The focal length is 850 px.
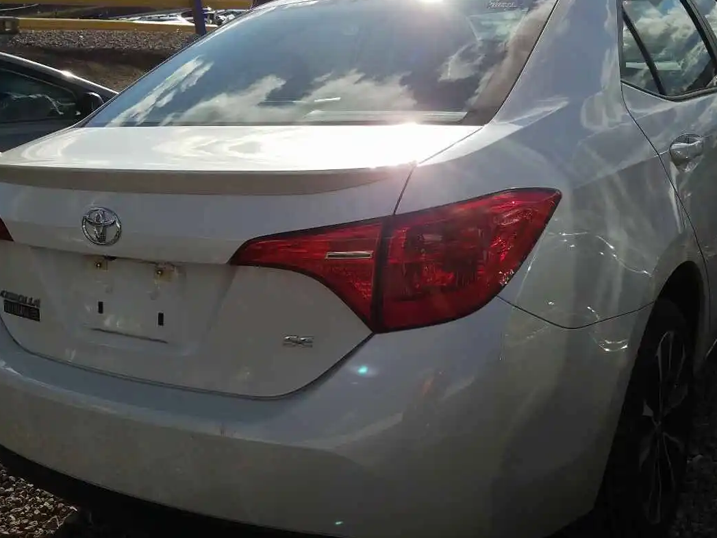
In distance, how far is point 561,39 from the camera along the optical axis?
2217 mm

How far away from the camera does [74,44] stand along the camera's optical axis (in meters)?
14.1

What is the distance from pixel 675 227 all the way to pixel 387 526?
1153mm

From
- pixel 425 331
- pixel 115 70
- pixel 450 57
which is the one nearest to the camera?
pixel 425 331

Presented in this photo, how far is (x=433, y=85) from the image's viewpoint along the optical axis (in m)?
2.17

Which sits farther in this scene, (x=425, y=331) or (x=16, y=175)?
(x=16, y=175)

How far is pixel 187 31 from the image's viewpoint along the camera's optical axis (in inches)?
614

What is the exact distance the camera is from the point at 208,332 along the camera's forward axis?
1.78 metres

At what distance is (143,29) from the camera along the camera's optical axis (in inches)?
598

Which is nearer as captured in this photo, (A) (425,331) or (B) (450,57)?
(A) (425,331)

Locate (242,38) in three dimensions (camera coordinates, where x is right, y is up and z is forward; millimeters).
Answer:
(-389, 771, 2827)

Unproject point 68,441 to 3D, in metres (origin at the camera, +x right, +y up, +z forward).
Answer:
(-0.67, -0.40, 1.96)

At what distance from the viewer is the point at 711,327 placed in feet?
8.88

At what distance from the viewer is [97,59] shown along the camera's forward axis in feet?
44.4

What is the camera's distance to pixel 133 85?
2837 mm

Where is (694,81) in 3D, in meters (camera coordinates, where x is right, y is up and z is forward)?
(1.13, 0.63, 2.82)

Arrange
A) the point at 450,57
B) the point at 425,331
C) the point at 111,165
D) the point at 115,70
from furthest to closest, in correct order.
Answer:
the point at 115,70 > the point at 450,57 > the point at 111,165 > the point at 425,331

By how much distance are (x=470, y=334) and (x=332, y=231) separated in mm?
334

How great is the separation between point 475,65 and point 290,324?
92 centimetres

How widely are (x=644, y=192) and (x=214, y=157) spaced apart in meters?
1.08

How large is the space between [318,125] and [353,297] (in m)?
0.60

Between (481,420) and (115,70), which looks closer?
(481,420)

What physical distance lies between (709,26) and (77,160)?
249 cm
